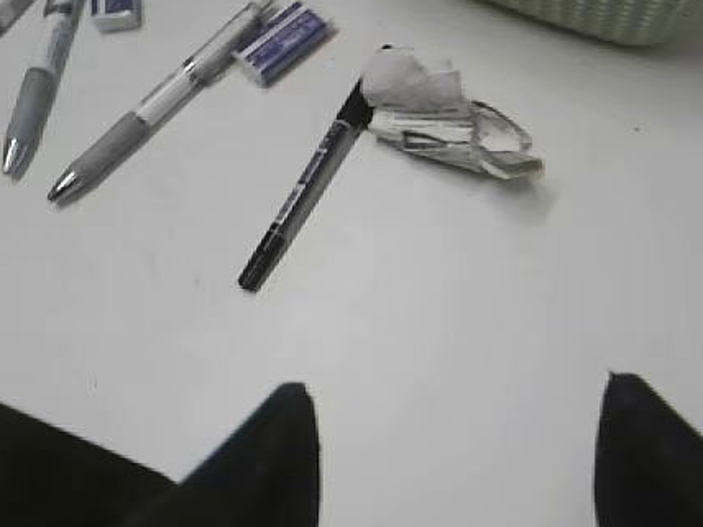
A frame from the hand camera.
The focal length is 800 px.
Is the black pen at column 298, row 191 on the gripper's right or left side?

Left.

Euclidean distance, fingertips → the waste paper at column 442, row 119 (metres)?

0.255 meters.

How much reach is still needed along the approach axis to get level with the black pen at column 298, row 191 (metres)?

0.237 meters.

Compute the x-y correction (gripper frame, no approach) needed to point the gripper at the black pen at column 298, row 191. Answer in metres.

Left: 0.067 meters / down: 0.039 meters.

